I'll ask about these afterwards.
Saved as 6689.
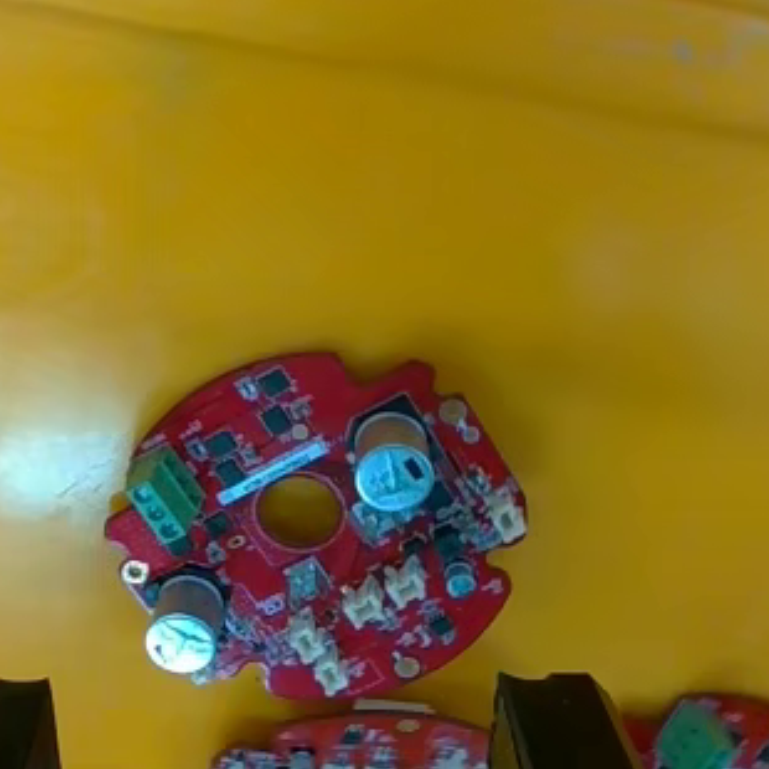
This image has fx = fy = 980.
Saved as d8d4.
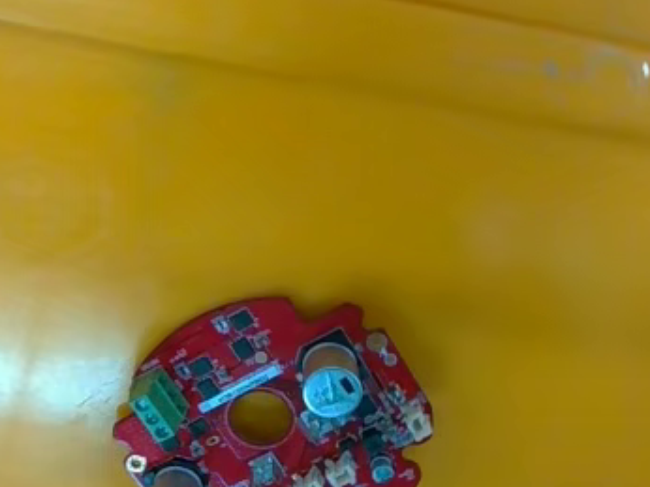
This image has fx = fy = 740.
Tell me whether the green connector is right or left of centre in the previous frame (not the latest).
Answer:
left
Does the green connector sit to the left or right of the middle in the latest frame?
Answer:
left
